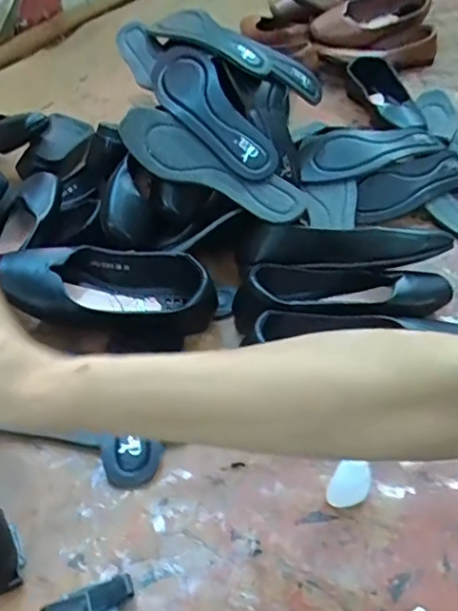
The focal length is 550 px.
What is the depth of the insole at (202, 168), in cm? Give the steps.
Edges: (121, 120), (297, 219)
True size ≈ 22.5 cm
Size in the image = √((297 − 121)² + (219 − 120)²) = 202 px
Distance = focal length × true size / size in the image = 550 × 22.5 / 202 = 61.3 cm
